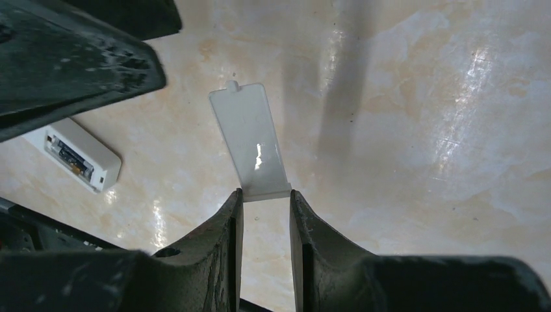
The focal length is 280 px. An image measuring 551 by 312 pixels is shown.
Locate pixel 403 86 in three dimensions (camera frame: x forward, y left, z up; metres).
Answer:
(0.146, -0.067, 0.037)

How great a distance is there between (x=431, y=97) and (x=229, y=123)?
10.4 centimetres

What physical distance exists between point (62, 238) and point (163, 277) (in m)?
0.373

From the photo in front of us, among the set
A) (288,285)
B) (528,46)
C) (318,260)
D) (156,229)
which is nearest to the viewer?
(318,260)

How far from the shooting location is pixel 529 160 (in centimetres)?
13.9

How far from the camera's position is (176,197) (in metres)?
0.235

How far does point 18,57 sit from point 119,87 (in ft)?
0.075

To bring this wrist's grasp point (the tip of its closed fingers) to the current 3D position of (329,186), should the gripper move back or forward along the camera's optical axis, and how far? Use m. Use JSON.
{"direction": "forward", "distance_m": 0.034}

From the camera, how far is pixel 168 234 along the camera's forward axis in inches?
10.12

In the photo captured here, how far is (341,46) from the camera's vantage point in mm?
149

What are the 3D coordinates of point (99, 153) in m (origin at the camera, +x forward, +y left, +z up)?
(0.229, 0.145, 0.004)

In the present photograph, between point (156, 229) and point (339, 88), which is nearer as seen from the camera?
point (339, 88)

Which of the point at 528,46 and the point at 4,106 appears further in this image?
the point at 528,46

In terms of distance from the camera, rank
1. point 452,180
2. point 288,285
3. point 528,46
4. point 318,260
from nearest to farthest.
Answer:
1. point 318,260
2. point 528,46
3. point 452,180
4. point 288,285

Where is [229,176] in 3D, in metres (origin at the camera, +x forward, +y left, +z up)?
(0.207, 0.034, -0.014)

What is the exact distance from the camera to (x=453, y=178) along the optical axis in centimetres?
15.5

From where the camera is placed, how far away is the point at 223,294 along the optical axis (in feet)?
0.234

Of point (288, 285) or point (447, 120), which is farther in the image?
point (288, 285)

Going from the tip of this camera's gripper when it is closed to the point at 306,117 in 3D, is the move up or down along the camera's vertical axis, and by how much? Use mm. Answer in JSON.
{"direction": "up", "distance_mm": 45}

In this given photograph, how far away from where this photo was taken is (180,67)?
187mm

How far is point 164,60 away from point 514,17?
19.2cm

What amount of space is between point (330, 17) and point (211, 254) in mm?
131

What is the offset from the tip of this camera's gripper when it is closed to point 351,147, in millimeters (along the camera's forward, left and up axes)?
(19, -49, 26)

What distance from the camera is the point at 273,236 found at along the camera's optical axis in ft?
0.705

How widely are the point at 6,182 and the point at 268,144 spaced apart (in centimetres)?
36.9

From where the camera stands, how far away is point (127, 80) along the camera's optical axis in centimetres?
8.0

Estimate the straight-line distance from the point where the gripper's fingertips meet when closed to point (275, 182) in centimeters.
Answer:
1.3
